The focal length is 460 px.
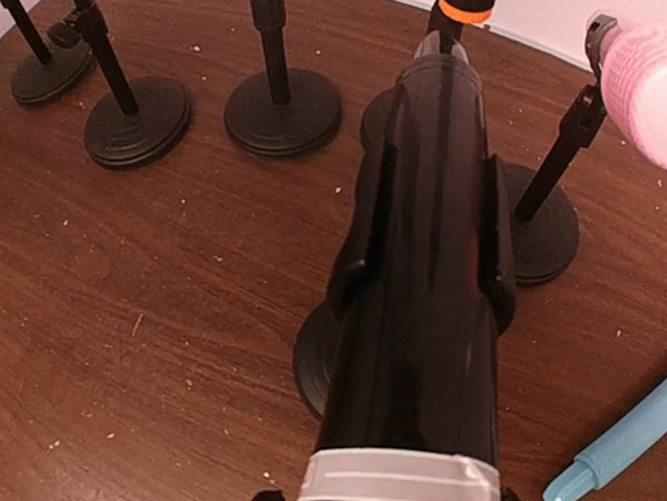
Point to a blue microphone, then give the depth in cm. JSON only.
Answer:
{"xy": [648, 419], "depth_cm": 26.4}

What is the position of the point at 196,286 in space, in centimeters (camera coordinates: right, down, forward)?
(-10.7, 2.8, 34.5)

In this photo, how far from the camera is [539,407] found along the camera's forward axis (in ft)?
0.99

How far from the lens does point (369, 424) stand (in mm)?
71

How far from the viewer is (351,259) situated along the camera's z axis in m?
0.09

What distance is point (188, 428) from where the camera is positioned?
0.981 ft

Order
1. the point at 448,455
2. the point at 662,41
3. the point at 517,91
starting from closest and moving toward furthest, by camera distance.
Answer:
the point at 448,455
the point at 662,41
the point at 517,91

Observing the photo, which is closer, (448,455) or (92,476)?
(448,455)

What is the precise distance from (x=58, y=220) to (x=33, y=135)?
13.3cm

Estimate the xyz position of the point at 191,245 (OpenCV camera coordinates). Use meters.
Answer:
(-0.116, -0.005, 0.361)

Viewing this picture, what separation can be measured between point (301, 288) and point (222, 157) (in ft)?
0.48

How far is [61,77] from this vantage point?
1.434 ft

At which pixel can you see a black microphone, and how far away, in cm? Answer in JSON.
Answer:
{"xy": [415, 311], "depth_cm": 8.3}

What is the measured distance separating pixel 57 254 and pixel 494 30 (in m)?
0.54

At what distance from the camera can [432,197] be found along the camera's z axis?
99 millimetres

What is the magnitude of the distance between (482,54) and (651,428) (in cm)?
41.0

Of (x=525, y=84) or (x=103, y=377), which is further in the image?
(x=525, y=84)

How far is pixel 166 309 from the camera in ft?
1.11

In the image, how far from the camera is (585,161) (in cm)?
39.8
